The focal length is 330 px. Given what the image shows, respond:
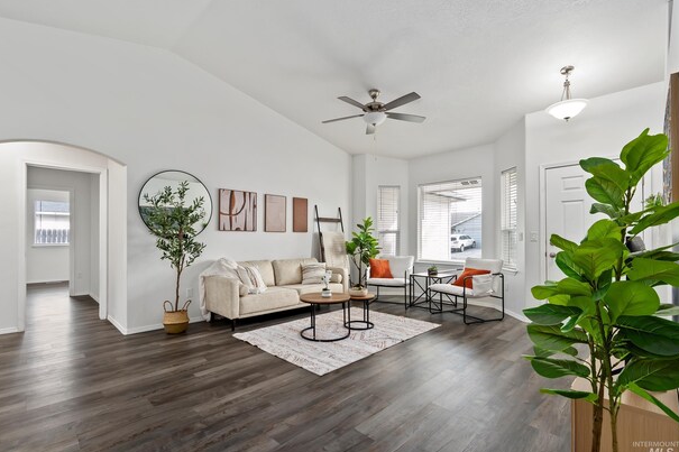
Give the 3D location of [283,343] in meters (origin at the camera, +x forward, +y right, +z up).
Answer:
(3.73, -0.65, -1.35)

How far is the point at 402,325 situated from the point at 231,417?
2795 millimetres

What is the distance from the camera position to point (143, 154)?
432cm

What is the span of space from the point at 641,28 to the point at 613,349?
337cm

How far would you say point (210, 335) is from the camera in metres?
4.09

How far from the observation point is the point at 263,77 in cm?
484

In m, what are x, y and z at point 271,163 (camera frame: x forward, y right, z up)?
(5.78, -1.21, 1.10)

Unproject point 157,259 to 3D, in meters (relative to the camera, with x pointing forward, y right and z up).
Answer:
(4.40, -2.47, -0.46)

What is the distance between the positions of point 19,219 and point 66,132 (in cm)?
150

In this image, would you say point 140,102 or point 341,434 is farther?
point 140,102

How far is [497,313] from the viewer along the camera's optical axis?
536cm

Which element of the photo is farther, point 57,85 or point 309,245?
point 309,245

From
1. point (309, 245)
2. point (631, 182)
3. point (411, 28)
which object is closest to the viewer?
point (631, 182)

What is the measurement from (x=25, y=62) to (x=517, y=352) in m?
6.20

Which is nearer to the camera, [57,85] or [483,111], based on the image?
[57,85]

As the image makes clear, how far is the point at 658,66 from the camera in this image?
3.59 metres

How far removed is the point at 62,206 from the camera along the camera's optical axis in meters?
8.60

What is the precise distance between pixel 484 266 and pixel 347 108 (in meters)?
3.38

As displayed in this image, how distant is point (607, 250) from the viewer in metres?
1.03

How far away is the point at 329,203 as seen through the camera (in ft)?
22.3

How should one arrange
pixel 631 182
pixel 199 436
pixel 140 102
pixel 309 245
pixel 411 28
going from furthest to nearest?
pixel 309 245
pixel 140 102
pixel 411 28
pixel 199 436
pixel 631 182

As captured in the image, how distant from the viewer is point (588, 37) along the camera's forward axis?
314cm

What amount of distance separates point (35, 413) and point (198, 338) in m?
1.77
